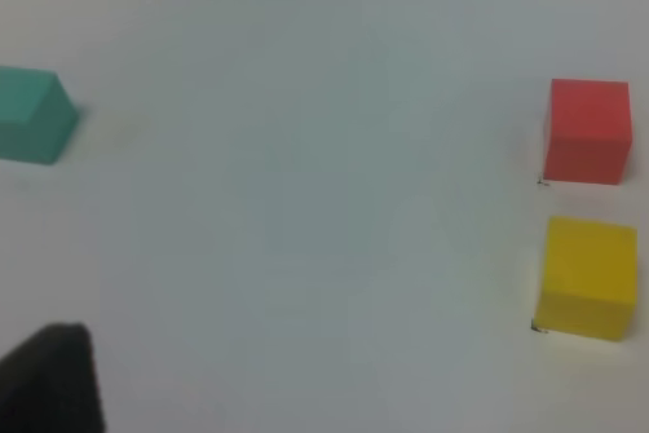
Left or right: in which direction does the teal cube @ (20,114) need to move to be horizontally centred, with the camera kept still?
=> right
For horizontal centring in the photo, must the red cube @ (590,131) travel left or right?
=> left
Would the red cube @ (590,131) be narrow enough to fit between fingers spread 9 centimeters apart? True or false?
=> True.
